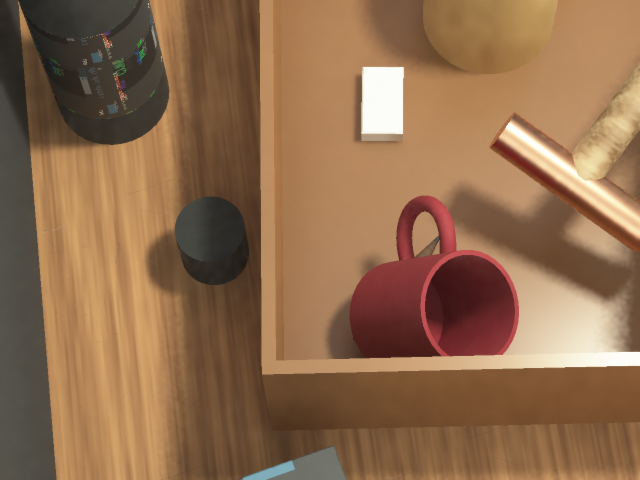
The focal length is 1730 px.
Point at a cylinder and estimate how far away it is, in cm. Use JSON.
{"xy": [212, 240], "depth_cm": 108.6}
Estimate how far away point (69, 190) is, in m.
1.148
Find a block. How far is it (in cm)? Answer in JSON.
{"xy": [382, 104], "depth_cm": 114.7}
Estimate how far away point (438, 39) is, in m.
1.159
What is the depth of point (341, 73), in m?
1.172
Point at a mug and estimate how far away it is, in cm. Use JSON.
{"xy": [453, 300], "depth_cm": 108.6}
